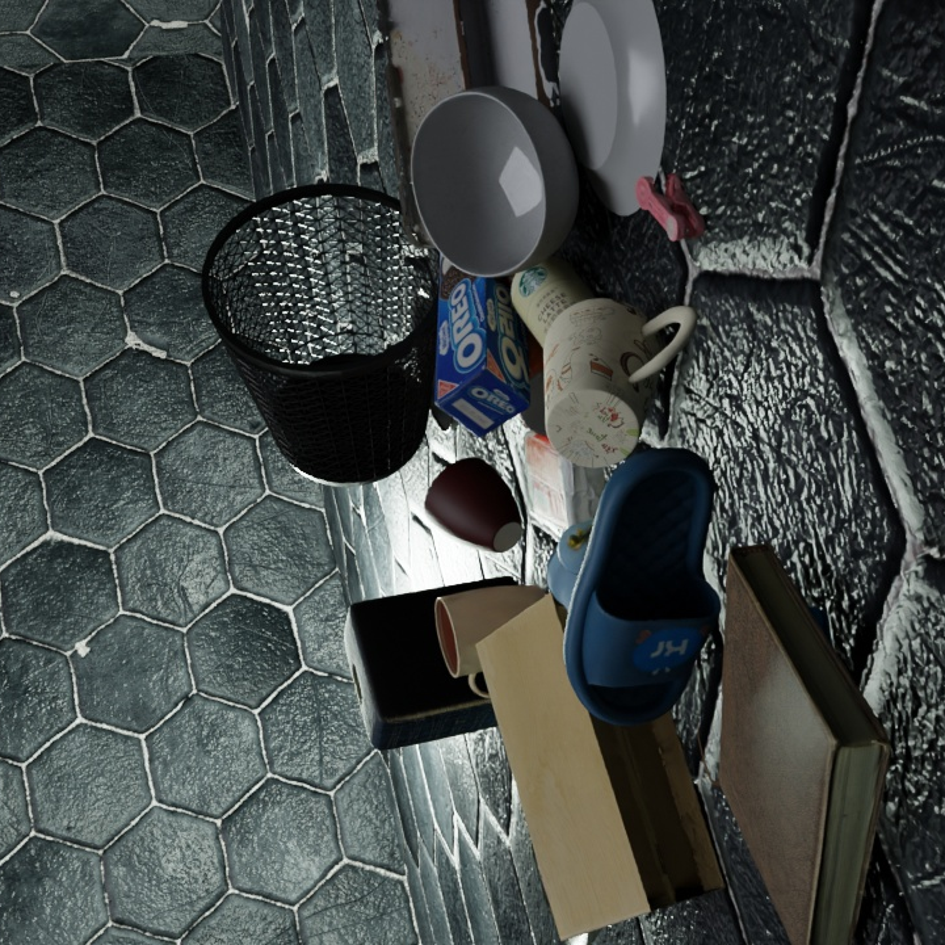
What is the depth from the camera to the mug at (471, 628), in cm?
119.9
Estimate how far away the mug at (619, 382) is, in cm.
77.0
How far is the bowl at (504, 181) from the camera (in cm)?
87.3
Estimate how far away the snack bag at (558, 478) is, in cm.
101.4
